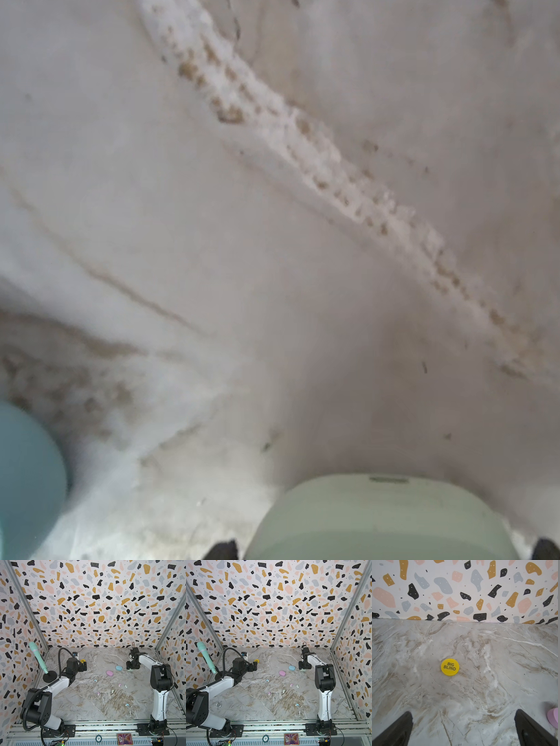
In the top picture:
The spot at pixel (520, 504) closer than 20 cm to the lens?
Yes.
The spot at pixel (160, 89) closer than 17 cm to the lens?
Yes.
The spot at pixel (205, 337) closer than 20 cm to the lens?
Yes.
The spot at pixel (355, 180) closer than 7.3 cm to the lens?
No.
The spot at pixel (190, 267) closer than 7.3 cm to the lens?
No.
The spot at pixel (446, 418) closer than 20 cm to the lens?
Yes.
